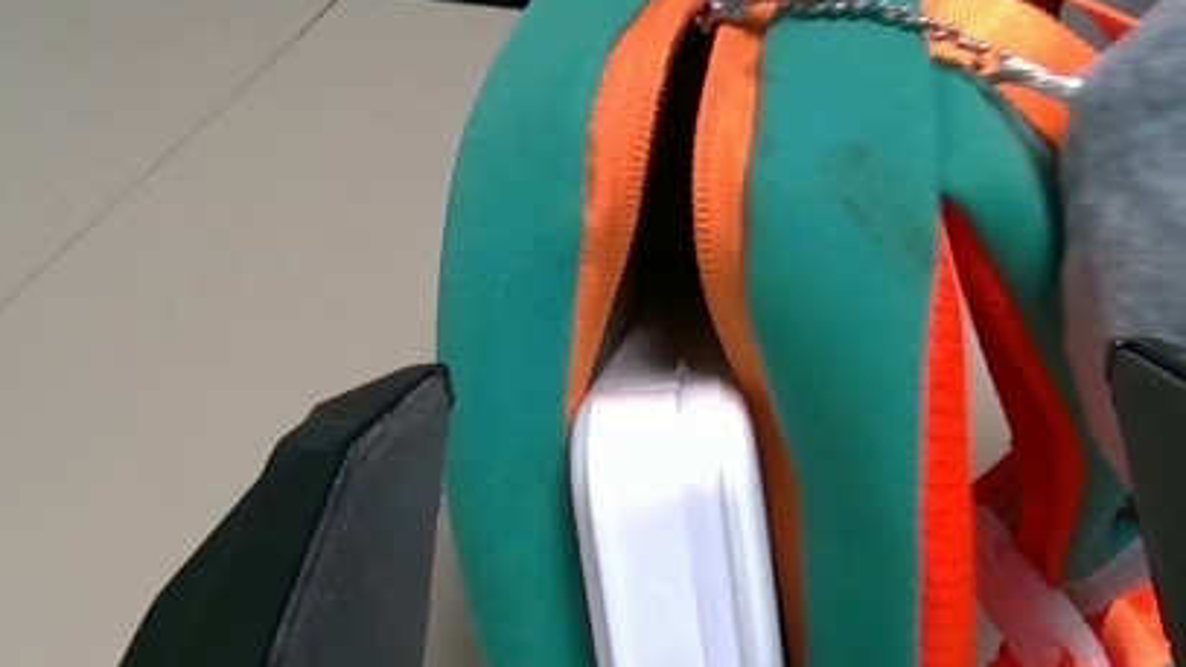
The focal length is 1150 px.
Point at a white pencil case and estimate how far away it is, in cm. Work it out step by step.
Position in the image: (683, 575)
Edges: (589, 614), (774, 588)
Size in the image = √((774 − 589)² + (614 − 588)²) = 187 px
Real size ≈ 2.7 cm
Depth = focal length × real size ÷ size in the image = 1150 × 2.7 ÷ 187 = 16.6 cm
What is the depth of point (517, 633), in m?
0.178
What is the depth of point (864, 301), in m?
0.159
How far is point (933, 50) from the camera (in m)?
0.182
